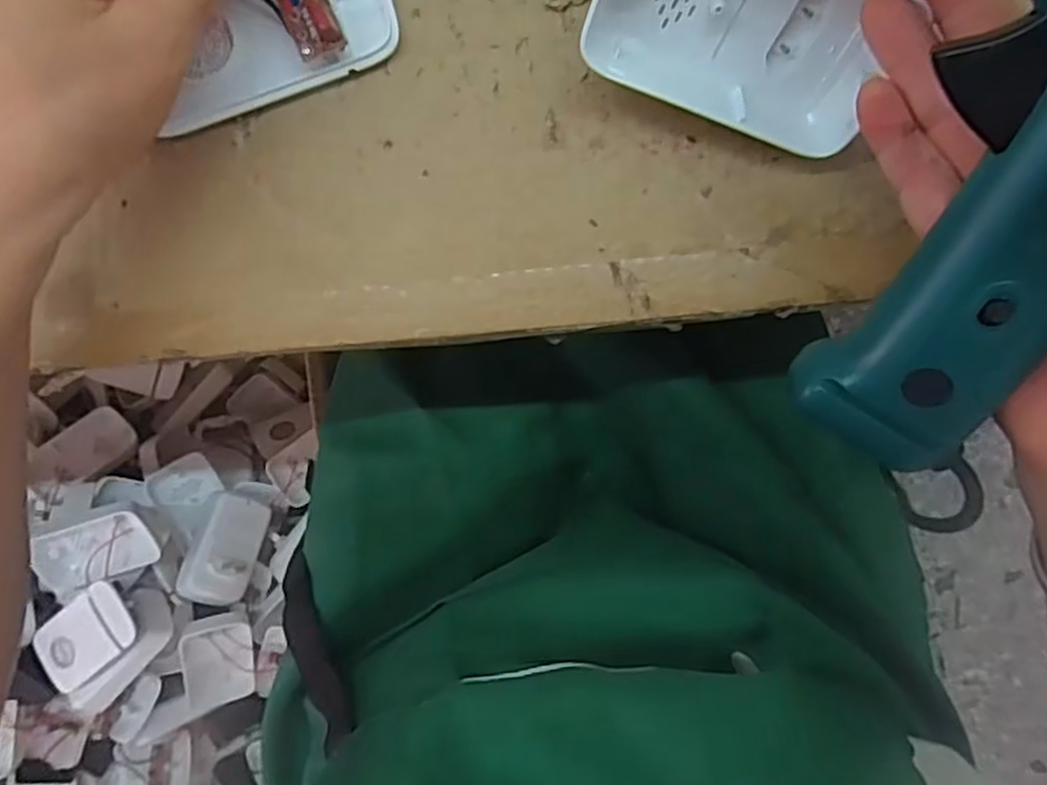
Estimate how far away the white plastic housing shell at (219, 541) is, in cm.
67.0
